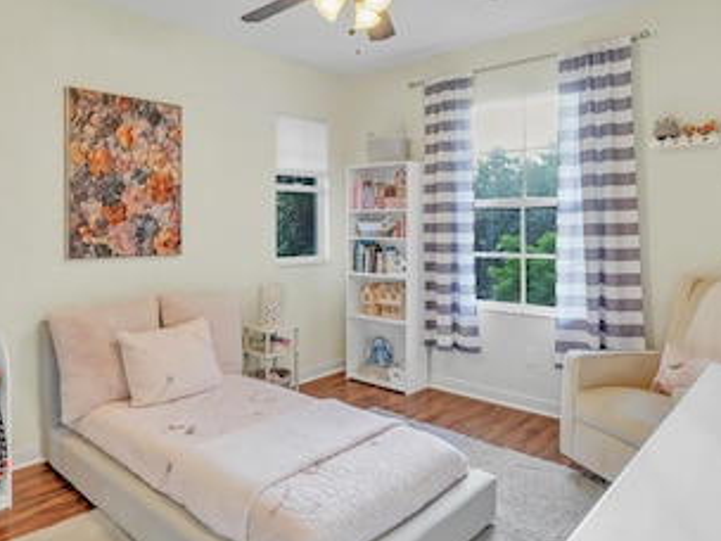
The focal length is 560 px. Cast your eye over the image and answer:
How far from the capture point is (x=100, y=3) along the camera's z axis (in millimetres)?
2928

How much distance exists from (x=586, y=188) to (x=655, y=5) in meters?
1.08

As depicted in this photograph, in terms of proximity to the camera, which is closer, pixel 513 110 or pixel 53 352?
pixel 53 352

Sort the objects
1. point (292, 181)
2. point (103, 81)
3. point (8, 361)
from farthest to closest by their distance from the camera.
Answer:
point (292, 181) → point (103, 81) → point (8, 361)

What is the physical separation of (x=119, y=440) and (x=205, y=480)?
2.19ft

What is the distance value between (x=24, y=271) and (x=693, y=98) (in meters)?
3.71

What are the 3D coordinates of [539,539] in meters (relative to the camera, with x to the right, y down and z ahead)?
(0.70, 1.06, 2.42)

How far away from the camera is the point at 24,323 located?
282 centimetres

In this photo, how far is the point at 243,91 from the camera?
12.4 ft

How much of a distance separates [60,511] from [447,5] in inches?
128

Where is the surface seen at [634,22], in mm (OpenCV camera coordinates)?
(1575, -1464, 3248)

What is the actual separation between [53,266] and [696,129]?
356 centimetres

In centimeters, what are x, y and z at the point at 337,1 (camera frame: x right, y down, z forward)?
(-10, -108, 211)

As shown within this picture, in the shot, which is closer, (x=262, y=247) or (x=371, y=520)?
(x=371, y=520)

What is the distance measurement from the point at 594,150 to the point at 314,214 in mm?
2105

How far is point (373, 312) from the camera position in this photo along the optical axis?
448 centimetres

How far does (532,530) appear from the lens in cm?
248

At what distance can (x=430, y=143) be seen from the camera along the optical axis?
4.09 m

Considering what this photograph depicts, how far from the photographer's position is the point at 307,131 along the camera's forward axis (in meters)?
4.32

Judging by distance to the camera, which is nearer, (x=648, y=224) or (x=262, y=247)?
(x=648, y=224)

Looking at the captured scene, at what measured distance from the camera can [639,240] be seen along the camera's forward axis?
3.32 m

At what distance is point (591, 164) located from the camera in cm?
340

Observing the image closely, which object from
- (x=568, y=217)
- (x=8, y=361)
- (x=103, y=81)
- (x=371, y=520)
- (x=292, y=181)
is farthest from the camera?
(x=292, y=181)
